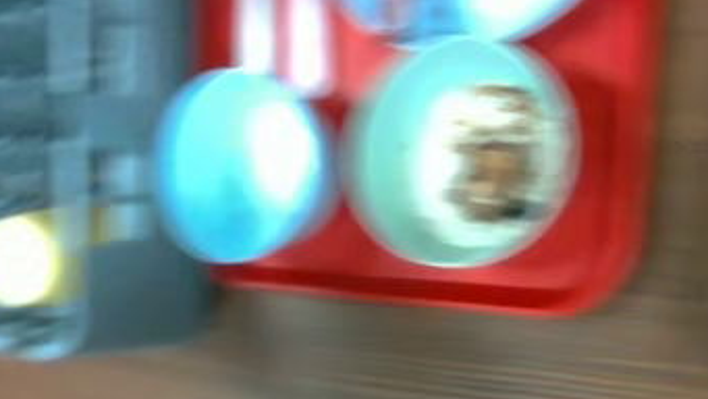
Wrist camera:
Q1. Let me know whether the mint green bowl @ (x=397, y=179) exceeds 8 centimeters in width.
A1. yes

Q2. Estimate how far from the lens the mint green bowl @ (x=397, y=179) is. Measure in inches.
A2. Estimated at 16 inches.

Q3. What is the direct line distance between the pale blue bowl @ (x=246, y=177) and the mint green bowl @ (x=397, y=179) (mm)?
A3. About 131 millimeters.

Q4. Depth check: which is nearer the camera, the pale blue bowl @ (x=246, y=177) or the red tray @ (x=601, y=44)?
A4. Going with the red tray.

